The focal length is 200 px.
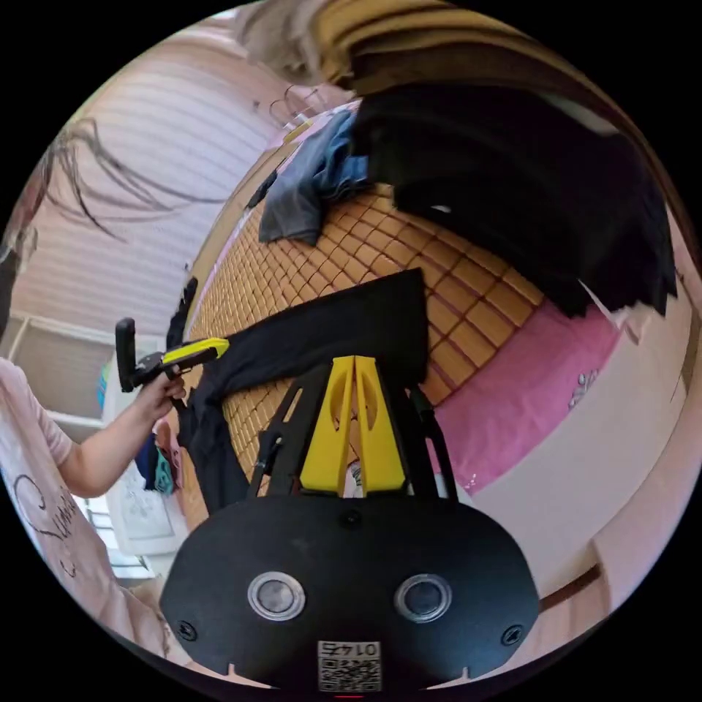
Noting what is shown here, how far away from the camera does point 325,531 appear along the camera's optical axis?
40 mm

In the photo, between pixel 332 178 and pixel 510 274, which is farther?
pixel 332 178

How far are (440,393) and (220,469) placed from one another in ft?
1.864

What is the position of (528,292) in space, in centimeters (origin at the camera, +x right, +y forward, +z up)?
(16.6, 14.5, 6.3)

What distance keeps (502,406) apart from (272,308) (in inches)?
15.72

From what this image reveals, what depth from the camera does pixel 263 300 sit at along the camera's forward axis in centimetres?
41.7

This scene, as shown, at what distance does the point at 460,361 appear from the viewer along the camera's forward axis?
0.597ft

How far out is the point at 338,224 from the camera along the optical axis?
30.7 cm

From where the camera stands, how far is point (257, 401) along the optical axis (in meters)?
0.364

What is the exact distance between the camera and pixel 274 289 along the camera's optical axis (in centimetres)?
39.6

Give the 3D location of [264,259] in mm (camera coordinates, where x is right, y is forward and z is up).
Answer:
(-224, 458, 250)

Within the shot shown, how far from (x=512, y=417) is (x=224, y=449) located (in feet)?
1.869

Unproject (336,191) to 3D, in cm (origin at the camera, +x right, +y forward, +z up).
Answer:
(-2.8, 27.6, 27.9)

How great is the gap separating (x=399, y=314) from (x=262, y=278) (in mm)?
377

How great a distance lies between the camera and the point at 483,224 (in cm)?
14.7

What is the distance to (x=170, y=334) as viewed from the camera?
109.8cm

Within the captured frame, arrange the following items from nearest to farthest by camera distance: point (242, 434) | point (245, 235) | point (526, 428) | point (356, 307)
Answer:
1. point (526, 428)
2. point (356, 307)
3. point (242, 434)
4. point (245, 235)

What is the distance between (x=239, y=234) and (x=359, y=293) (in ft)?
2.453

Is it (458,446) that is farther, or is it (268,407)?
(268,407)

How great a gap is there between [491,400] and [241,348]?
43.8cm

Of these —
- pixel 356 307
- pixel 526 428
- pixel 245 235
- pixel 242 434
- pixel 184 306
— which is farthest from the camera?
pixel 184 306

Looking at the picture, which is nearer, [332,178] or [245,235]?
[332,178]

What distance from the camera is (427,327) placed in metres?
0.204
